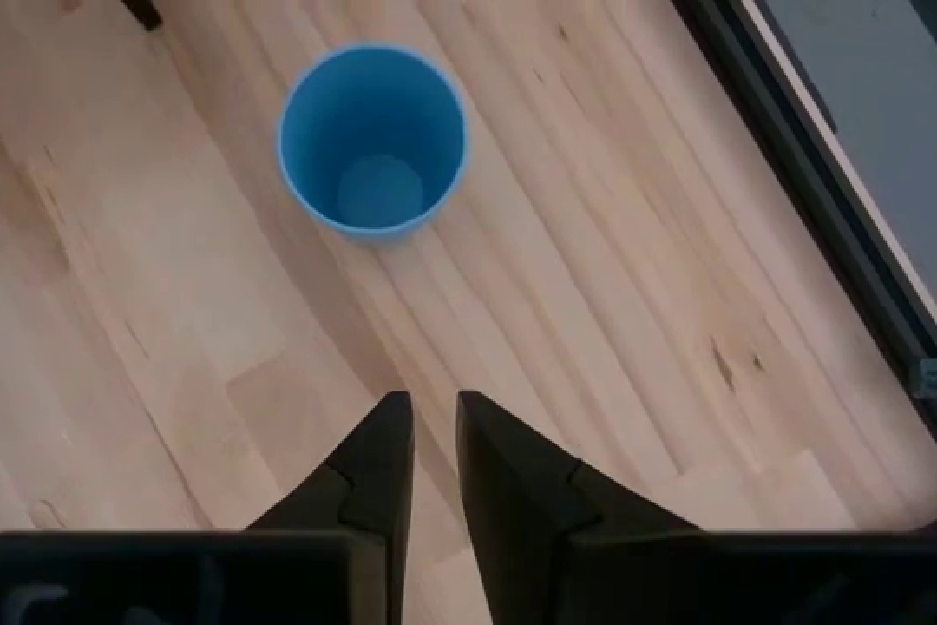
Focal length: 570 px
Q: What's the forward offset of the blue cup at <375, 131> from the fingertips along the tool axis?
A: About 22.3 centimeters
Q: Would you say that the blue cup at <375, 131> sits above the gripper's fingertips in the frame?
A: Yes
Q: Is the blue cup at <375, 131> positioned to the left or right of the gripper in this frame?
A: Left
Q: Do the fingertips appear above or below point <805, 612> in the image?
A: Above
